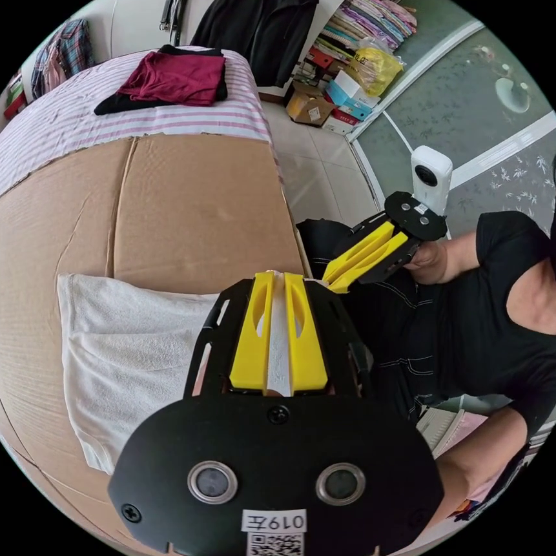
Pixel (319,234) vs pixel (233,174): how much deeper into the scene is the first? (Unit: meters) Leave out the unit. 0.064
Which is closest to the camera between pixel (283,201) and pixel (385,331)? pixel (283,201)
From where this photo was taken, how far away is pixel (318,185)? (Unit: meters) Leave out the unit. 1.492
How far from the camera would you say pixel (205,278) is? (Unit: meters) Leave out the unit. 0.270
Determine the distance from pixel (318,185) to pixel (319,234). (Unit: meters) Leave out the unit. 1.352
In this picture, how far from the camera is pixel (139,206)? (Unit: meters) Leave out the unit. 0.244
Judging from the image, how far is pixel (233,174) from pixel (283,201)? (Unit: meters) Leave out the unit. 0.116
